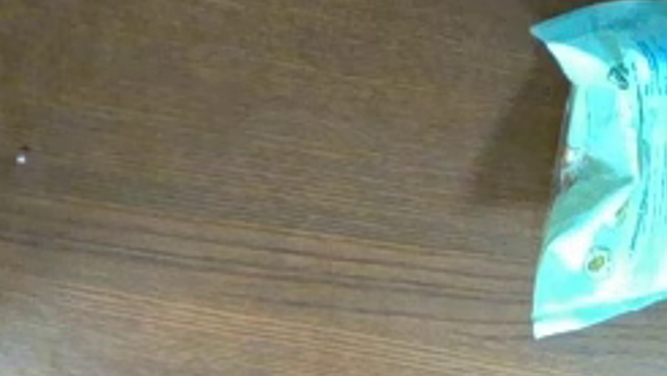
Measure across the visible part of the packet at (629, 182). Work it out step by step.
Real size ≈ 11.2 cm
Edge pixels: (628, 1), (631, 309)
Size in pixels = √((631 − 628)² + (309 − 1)²) = 308 px
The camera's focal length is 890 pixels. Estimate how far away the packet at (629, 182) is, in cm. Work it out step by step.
Distance from the camera = focal length × real size ÷ size in pixels = 890 × 11.2 ÷ 308 = 32.4 cm
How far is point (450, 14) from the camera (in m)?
0.340
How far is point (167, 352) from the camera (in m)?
0.359
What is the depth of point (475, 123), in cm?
34.8
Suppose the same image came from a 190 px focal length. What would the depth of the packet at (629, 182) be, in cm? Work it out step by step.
Distance from the camera = focal length × real size ÷ size in pixels = 190 × 11.2 ÷ 308 = 6.9 cm
